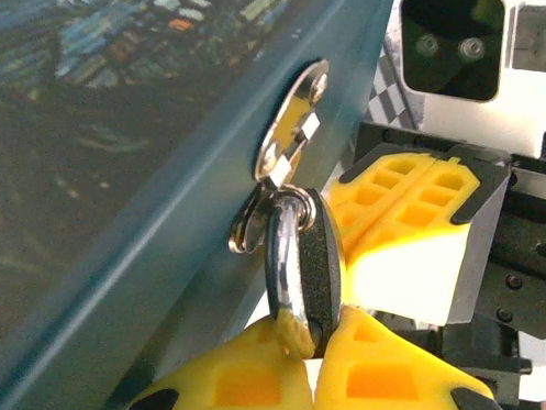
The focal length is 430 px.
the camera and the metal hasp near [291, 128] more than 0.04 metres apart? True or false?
True
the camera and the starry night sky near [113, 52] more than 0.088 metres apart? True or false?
False
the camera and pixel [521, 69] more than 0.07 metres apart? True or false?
True
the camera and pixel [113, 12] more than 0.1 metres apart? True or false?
False
